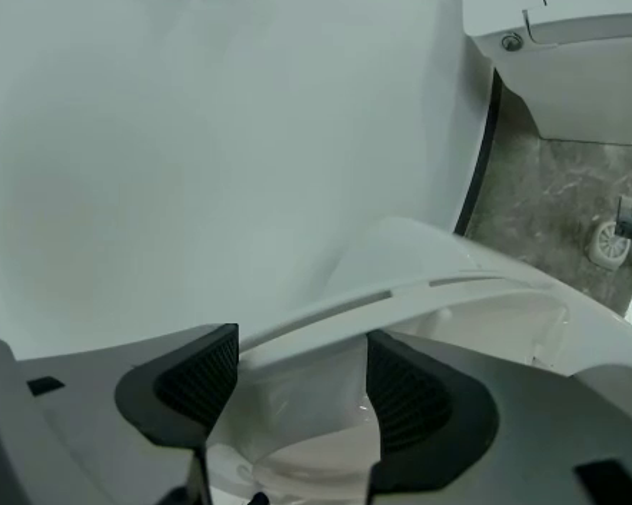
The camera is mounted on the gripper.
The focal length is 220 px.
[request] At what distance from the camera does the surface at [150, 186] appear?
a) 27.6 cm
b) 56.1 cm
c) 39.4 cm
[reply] a
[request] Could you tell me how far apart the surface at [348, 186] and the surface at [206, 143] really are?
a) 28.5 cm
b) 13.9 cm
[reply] a
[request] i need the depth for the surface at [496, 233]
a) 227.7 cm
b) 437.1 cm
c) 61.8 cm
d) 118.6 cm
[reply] c
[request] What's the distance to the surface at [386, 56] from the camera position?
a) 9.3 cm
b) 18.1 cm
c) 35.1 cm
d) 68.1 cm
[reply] c
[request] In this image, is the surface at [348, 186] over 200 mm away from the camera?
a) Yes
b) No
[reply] a
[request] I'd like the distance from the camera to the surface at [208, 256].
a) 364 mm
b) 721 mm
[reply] a
